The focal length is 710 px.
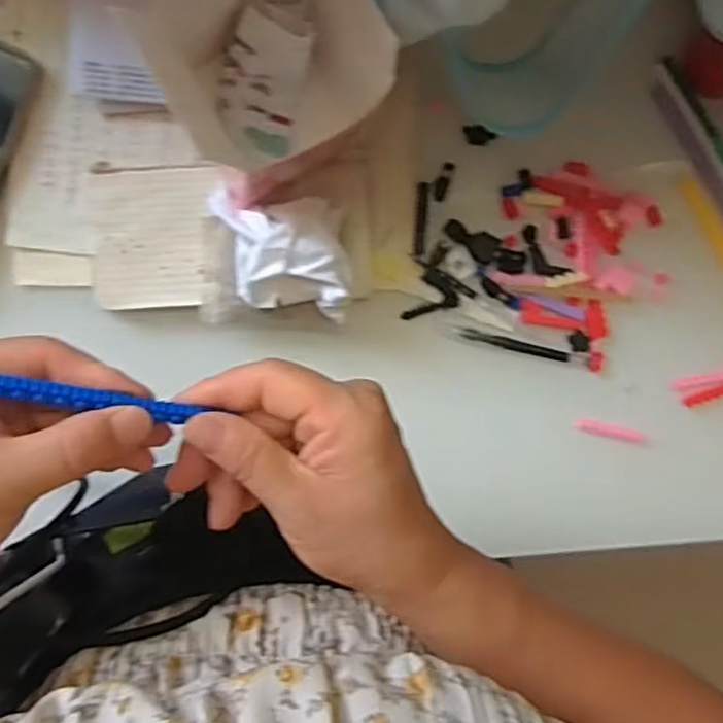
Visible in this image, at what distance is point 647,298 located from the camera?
0.499 metres

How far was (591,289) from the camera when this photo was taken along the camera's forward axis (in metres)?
0.489

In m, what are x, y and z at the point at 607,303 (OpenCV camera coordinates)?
(0.169, -0.040, 0.491)

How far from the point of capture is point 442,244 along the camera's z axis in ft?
1.575

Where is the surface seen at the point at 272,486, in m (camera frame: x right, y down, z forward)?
(-0.034, 0.048, 0.272)

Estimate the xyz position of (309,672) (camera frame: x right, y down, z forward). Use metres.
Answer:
(-0.016, 0.098, 0.224)

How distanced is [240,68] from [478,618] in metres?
0.333

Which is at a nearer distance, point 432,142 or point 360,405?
point 360,405

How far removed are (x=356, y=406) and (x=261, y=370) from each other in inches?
1.56

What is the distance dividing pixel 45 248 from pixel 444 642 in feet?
1.133

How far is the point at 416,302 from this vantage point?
1.595ft

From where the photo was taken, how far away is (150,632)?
313 mm

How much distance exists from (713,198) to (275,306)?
1.033ft

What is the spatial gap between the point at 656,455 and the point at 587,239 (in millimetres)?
171

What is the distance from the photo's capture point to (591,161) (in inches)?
19.29

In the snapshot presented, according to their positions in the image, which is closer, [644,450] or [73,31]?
[73,31]

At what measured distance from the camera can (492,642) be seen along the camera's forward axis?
0.945 feet

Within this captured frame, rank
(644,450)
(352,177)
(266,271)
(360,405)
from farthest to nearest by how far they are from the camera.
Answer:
(644,450) > (352,177) > (266,271) > (360,405)

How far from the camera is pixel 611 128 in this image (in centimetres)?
48.9

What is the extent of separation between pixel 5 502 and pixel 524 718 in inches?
7.30

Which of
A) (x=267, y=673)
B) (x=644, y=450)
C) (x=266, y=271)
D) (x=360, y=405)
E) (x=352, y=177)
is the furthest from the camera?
(x=644, y=450)

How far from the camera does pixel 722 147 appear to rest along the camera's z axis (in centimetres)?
49.3
